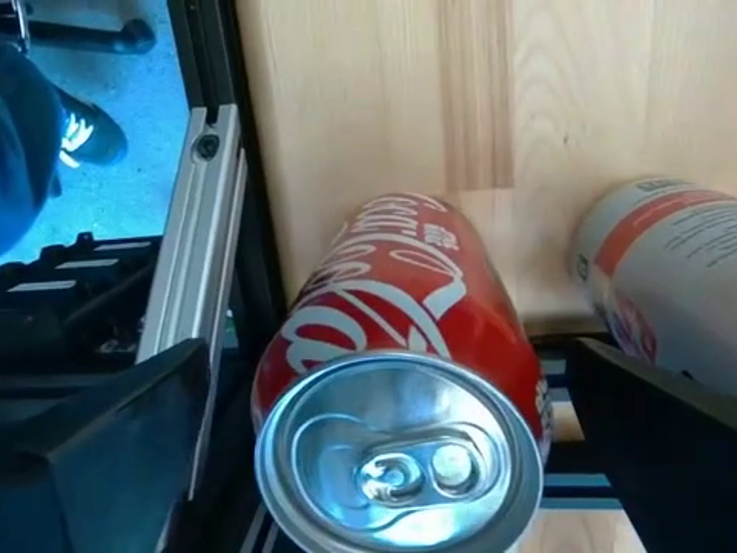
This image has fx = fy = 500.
Question: Ignoring left-right and up-down, how far ahead of the fingers along the gripper's axis is the white-and-orange can near (720, 263)?
Answer: about 0.7 cm

Question: gripper axis vs the black frame rail near (258, 234): inside 3 cm? (yes/no)
Answer: no

Question: The red can near (396, 321): how do the jaws need to move on all three axes to get there?
Answer: 0.2 cm left, 1.4 cm up, 1.0 cm back

Question: What's the gripper-frame vertical offset between the gripper's line and the white-and-orange can near (720, 263)?
Answer: 2.0 cm up

Question: Must the end effector translate rightward to align with the white-and-orange can near (720, 263)? (yes/no)
Answer: yes

Question: Is the black frame rail near (258, 234) beyond where the jaws end up after a 4 cm advance along their pointing direction? (yes/no)
Answer: yes

